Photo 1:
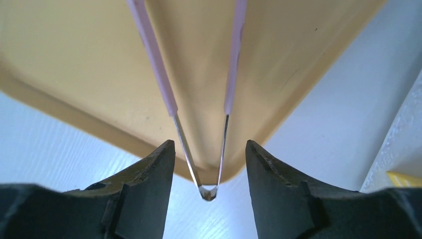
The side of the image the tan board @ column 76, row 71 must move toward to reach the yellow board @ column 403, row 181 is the right.
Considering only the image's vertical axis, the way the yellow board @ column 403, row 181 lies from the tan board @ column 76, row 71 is down.
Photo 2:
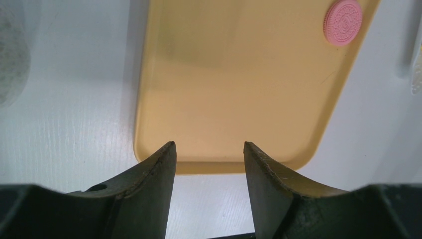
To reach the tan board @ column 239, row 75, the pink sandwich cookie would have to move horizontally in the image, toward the left.
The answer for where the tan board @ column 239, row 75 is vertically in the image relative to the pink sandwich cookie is down.
